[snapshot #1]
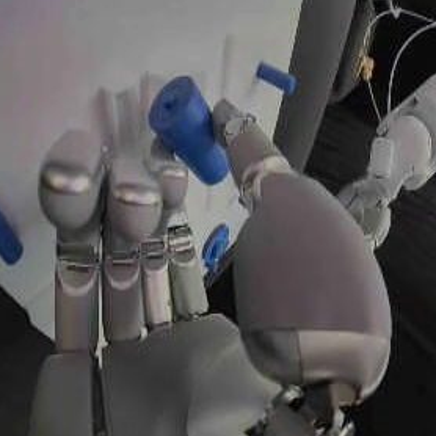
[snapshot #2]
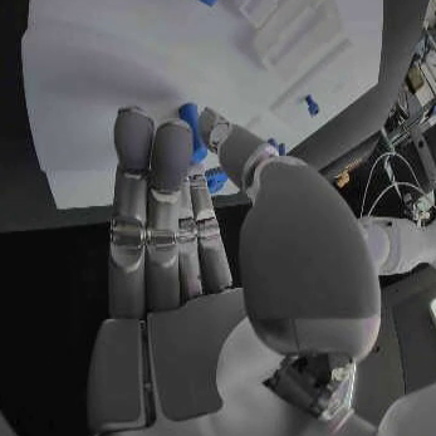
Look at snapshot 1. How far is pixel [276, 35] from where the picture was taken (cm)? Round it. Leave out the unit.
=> 22
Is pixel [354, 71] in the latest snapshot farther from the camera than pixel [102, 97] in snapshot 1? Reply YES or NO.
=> YES
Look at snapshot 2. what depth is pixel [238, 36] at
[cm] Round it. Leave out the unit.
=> 9
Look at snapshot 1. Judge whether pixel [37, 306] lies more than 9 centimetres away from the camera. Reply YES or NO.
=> YES
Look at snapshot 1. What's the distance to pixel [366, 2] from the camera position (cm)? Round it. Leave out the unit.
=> 78
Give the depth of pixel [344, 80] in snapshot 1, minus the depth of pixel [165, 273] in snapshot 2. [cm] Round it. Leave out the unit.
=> 100
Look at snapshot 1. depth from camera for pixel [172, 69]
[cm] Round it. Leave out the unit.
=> 14
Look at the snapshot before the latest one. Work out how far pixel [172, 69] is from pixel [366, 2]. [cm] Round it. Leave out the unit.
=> 143
